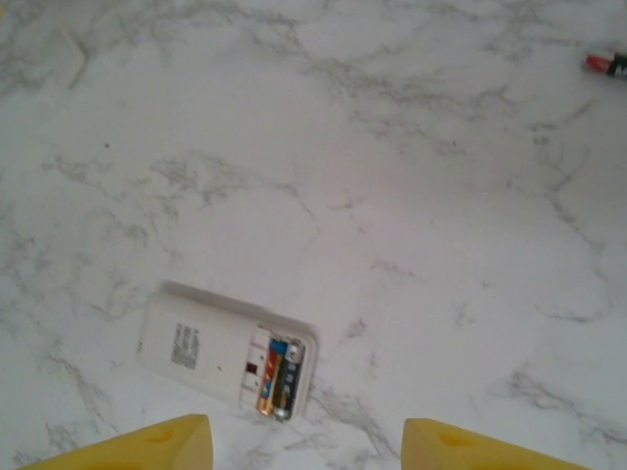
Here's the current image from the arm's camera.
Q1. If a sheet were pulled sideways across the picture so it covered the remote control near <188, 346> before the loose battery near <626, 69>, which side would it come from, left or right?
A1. Left

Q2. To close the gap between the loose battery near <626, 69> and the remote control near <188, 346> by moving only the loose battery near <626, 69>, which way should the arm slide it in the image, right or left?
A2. Left

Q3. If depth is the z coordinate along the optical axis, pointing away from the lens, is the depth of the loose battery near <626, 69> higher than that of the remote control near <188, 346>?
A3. No

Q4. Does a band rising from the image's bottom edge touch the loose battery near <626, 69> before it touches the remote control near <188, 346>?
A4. No

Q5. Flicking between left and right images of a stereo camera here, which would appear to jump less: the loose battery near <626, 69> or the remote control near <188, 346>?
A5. The remote control

